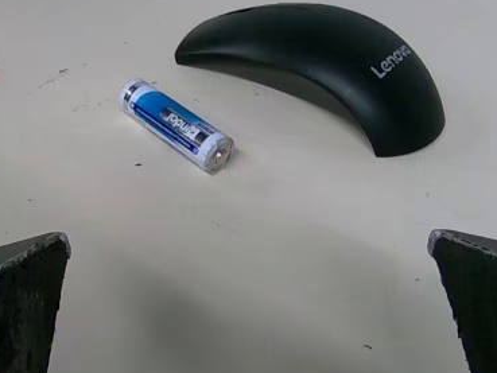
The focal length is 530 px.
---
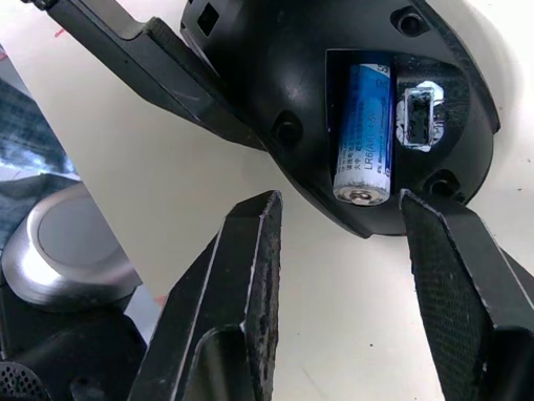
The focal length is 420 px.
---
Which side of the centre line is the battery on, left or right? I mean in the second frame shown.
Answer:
Right.
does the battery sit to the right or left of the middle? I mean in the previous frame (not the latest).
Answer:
Left.
